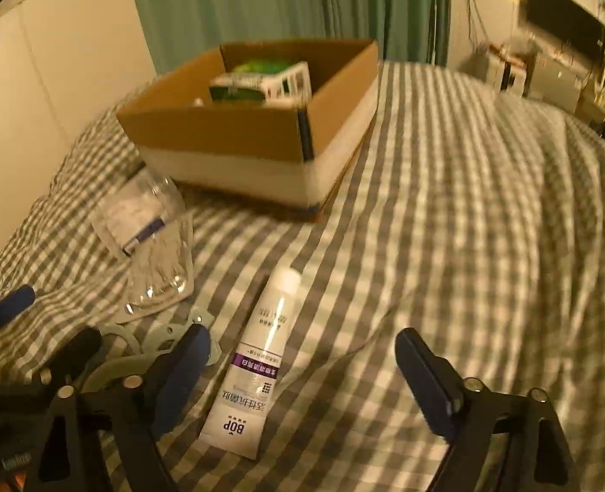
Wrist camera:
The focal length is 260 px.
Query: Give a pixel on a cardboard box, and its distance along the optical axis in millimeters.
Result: column 257, row 136, 159 mm
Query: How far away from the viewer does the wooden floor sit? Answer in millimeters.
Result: Not in view
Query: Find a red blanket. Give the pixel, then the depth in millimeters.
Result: Not in view
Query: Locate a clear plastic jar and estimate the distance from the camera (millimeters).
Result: No clear plastic jar visible
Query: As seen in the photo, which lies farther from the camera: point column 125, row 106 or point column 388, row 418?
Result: point column 125, row 106
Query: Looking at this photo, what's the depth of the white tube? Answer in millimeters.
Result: 133
